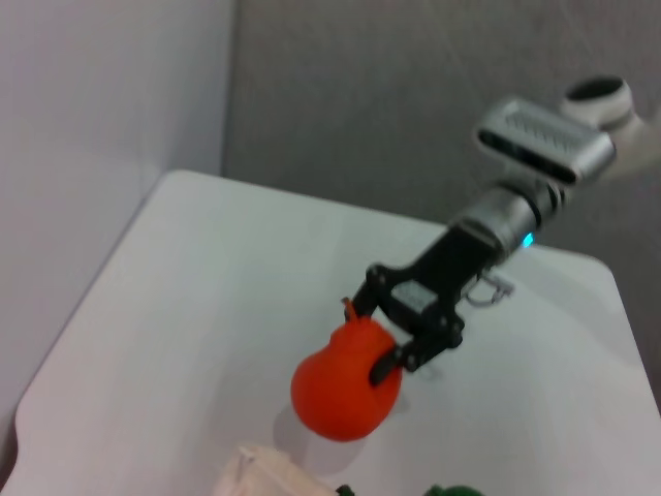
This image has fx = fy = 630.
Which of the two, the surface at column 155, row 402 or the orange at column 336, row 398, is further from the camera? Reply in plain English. the surface at column 155, row 402
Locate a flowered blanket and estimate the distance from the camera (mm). No flowered blanket in view, so I can't say.
